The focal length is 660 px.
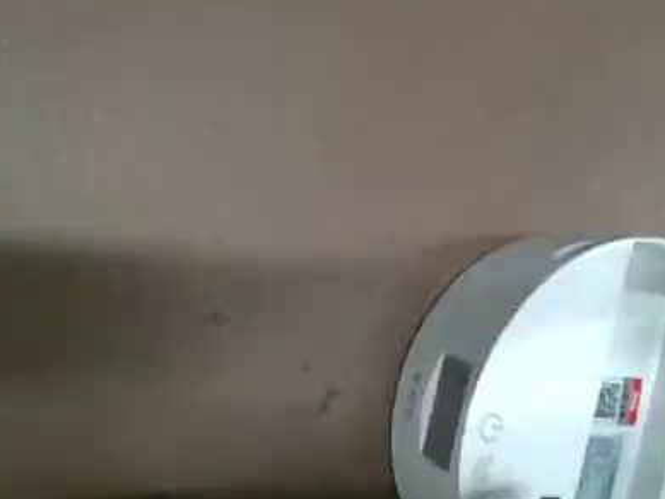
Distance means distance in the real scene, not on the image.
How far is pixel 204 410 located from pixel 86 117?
0.074m

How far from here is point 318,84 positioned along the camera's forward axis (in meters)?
0.175

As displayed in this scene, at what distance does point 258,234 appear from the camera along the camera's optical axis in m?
0.171

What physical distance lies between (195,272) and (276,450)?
5.2 centimetres

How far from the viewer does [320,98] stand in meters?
0.175

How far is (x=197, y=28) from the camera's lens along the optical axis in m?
0.164

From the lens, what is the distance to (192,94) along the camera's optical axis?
6.45 inches

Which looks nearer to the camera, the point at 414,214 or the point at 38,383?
the point at 38,383

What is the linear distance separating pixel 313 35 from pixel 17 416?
11.5 cm

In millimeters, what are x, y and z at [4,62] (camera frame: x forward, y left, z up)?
(150, 68, 39)

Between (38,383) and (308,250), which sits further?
(308,250)

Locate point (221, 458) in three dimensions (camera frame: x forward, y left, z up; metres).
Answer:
(0.169, 0.028, -0.054)

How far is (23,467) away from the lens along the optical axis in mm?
152

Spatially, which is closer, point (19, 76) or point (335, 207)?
point (19, 76)

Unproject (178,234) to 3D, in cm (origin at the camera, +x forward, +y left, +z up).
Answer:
(16.4, 3.6, 0.3)

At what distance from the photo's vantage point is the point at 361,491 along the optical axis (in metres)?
0.184

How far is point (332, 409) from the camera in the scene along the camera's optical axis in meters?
0.180

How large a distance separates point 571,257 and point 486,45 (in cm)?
6.9

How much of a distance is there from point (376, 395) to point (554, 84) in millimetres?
110

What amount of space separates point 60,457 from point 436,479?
3.55 inches

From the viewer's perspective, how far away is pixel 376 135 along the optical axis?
0.182 m
